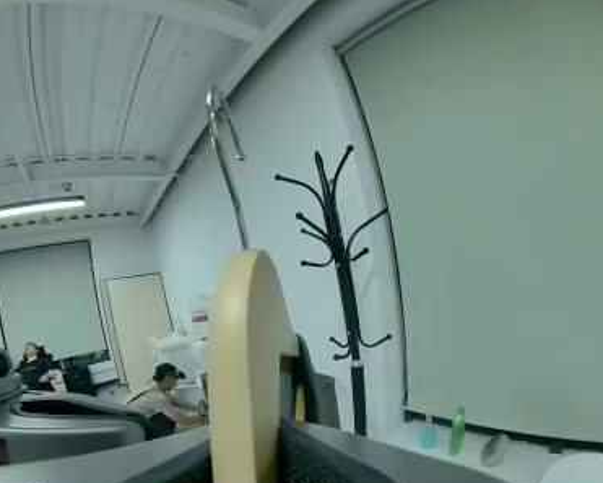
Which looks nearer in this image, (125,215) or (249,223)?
(249,223)

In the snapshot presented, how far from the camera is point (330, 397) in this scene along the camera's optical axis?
3.892ft

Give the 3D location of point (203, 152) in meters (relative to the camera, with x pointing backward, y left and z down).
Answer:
(-2.210, 0.886, -0.874)

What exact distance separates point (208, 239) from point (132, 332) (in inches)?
91.43

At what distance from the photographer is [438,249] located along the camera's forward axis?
3.433ft

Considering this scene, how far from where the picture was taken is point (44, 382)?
5.490 ft

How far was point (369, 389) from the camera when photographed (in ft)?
3.611

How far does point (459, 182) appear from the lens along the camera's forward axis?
979mm

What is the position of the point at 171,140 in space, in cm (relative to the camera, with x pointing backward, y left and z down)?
(-228.5, 127.3, -108.2)

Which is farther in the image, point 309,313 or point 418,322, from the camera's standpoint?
point 309,313

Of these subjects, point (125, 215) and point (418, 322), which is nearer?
point (418, 322)

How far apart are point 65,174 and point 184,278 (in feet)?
5.877

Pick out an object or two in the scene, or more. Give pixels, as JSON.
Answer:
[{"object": "metal hook", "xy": [218, 143]}]

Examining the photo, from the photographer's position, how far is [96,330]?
118.54 inches

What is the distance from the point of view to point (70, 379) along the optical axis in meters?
2.322

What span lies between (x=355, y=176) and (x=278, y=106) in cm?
73.7

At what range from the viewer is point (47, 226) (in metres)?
2.825

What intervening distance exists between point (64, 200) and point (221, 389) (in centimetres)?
309.1
